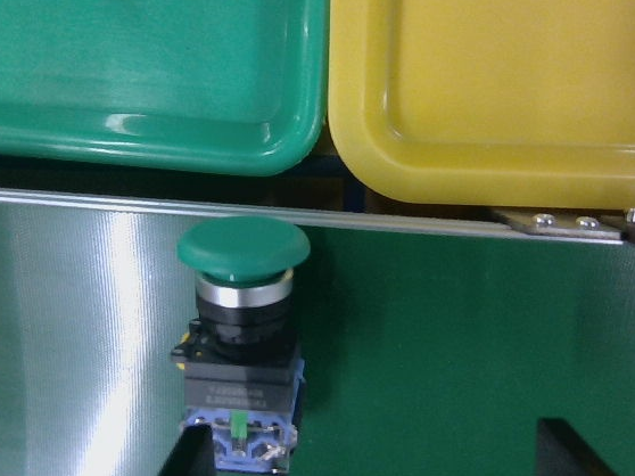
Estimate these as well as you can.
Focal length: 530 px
Give the depth of the spot at (191, 396) relative to the camera. Answer in a sentence.
Answer: Its depth is about 158 mm.
Are the camera and the belt seen at (455, 344) less than 230 mm apart?
Answer: yes
How much distance lies between the spot at (191, 396) and the belt seen at (455, 344), point to point? Tell me briefly.
Answer: Straight line: 89 mm.
How much distance separates the camera from the spot at (163, 253)? Tell me briefly.
Answer: 181 mm, roughly.
I'm trying to figure out how much farther back the spot at (182, 333) is than the spot at (273, 421). Any idea? Tell me briefly.
Answer: Close to 30 mm.
Estimate the real-world distance between the spot at (182, 333) and the spot at (273, 421). Tell me briefly.
Answer: Approximately 50 mm.
What's the depth of the spot at (593, 337) in this frame? Tell me briefly.
Answer: Roughly 178 mm.
Say the depth of the spot at (77, 210). Tell me briefly.
Answer: Estimated at 180 mm.
